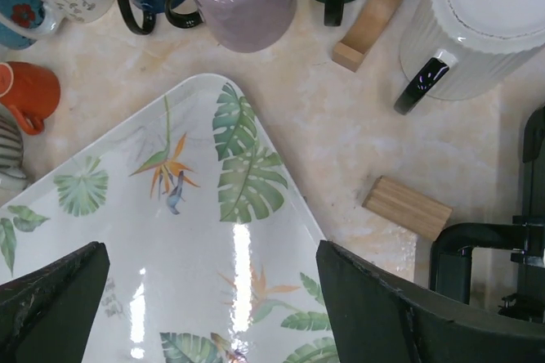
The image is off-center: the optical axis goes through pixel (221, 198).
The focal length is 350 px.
<question>Locate the mug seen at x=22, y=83 relative to the gripper fingertips. Express the answer as x, y, z in inches on the camera axes x right, y down, z forward.</question>
<answer>[-8.3, -5.7, 9.0]</answer>
